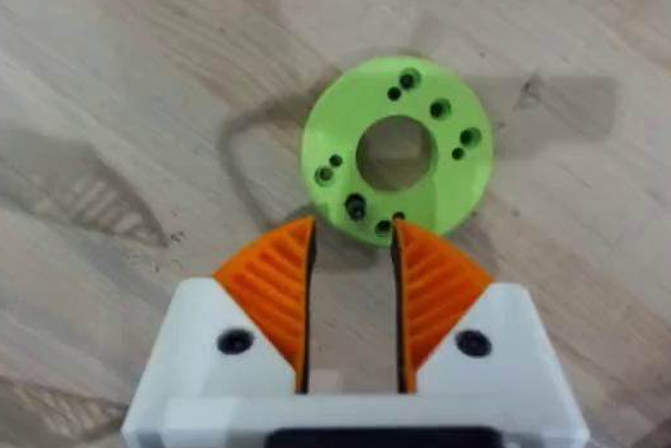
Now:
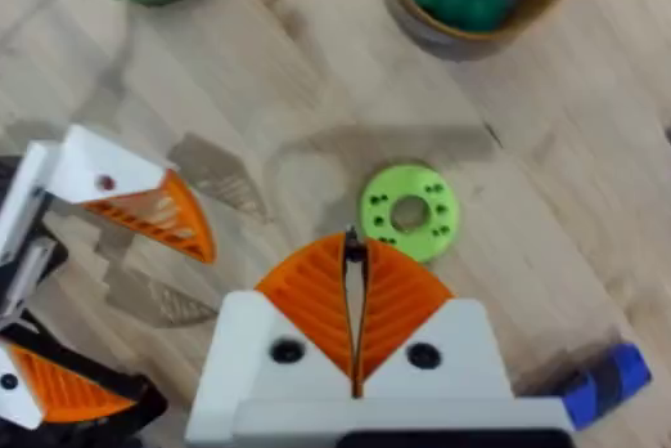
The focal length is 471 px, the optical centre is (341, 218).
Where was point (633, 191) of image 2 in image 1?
out of view
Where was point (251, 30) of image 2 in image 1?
out of view
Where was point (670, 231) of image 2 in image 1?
out of view
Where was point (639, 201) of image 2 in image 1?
out of view
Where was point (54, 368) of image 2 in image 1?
out of view
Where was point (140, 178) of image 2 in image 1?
out of view
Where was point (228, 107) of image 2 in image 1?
[37, 59]
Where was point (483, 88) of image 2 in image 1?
out of view
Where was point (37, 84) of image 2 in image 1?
out of view
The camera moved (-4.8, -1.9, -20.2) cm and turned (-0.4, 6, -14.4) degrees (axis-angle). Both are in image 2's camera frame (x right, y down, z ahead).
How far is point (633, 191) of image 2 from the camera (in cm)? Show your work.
In image 1: out of view, so can't triangulate
Estimated depth ≈ 43.9 cm
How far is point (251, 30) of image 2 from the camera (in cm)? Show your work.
In image 1: out of view, so can't triangulate
Estimated depth ≈ 40.6 cm
